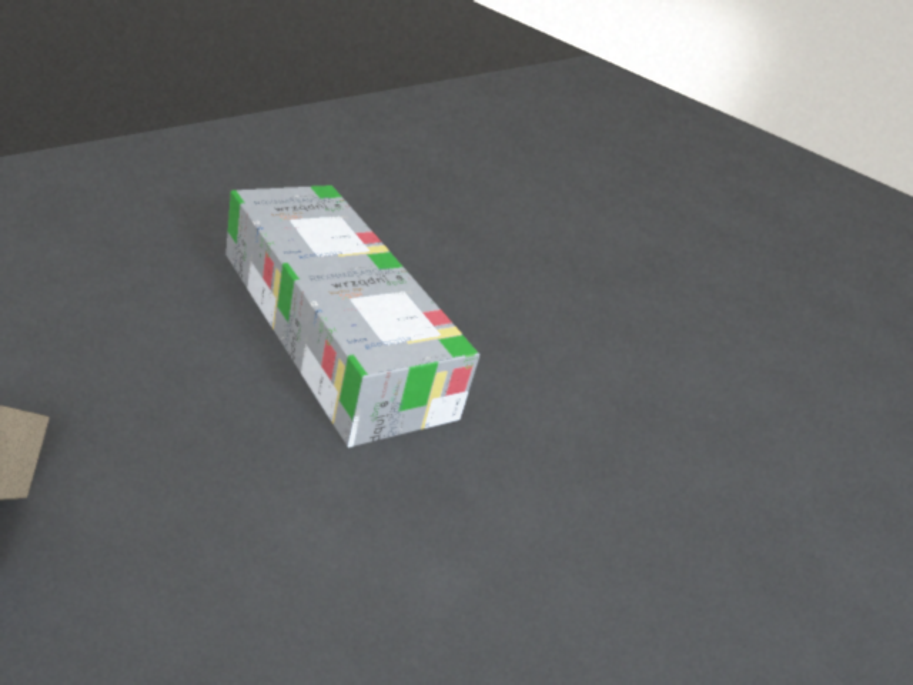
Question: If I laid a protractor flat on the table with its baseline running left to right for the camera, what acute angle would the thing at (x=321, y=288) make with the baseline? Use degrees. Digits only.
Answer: 58

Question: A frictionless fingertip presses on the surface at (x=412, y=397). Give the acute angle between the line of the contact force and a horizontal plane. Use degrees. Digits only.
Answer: 0

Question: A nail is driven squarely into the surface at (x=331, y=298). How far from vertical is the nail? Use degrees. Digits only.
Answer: 0

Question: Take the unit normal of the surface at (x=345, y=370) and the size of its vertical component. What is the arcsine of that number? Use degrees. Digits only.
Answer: 0

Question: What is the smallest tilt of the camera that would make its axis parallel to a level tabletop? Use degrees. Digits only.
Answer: 35

